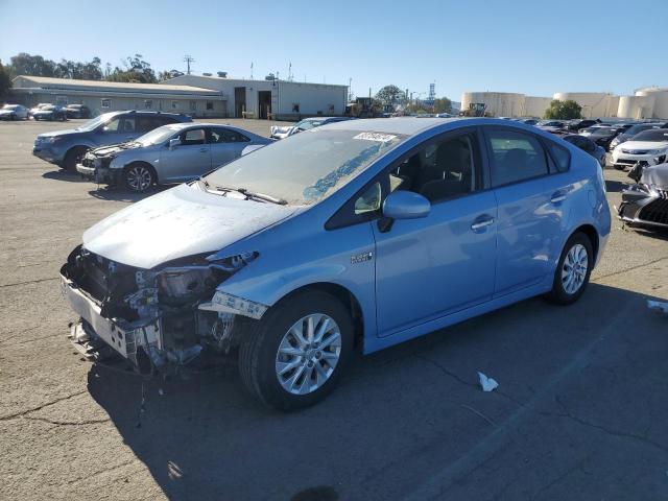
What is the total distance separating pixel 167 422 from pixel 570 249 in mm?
3844

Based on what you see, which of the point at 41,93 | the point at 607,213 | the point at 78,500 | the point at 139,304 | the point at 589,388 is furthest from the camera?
the point at 41,93

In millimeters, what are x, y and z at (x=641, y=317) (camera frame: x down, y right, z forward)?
(626, 2857, 5133)

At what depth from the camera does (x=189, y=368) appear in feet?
10.6

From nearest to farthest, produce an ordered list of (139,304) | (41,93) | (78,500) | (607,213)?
(78,500)
(139,304)
(607,213)
(41,93)

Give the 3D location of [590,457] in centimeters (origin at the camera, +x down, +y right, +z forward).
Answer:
(115, 142, 306)

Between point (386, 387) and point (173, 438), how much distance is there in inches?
56.3

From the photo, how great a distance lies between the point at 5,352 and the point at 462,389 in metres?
3.39

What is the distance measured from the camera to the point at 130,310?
3189mm

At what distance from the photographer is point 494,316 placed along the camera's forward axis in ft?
16.7

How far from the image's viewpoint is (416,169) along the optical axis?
4172mm

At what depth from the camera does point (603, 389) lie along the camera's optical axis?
3.81m

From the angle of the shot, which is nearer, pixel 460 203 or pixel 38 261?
pixel 460 203

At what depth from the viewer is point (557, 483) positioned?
284cm

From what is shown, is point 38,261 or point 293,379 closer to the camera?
point 293,379

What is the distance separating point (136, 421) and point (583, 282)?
4264 mm

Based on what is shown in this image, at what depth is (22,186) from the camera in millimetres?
12719

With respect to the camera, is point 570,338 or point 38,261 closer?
point 570,338

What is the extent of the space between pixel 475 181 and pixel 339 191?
1.31 meters

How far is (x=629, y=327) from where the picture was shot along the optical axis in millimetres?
4902

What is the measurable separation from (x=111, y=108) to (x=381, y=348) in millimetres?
64232

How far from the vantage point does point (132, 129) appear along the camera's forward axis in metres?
15.0

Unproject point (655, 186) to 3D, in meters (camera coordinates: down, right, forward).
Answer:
(-0.95, 4.79, 8.21)
